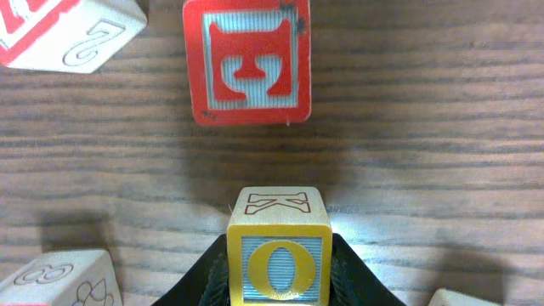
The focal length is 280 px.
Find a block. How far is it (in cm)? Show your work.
Pixel: (278, 230)
Edges: (227, 246), (331, 246)
Apparent size = 331 - 227 = 104 px
Real size ≈ 2.8 cm
Distance from the camera = focal length × real size / apparent size = 280 × 2.8 / 104 = 7.5 cm
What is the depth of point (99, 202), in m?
0.109
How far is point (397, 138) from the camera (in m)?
0.099
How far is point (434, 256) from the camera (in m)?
0.109
